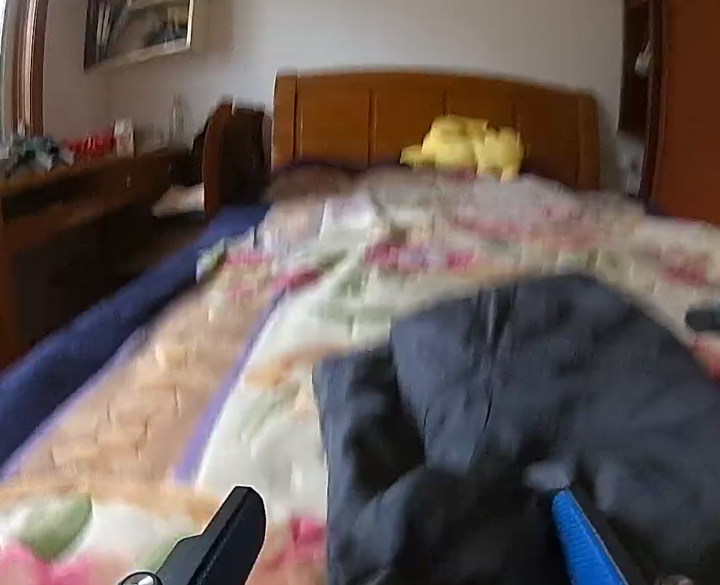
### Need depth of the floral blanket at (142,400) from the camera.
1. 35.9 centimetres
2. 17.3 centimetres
1

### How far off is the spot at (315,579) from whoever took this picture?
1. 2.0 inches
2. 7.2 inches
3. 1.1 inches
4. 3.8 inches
2

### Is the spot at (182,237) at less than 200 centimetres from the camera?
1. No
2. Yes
2

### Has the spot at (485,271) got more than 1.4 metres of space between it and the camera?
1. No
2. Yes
1

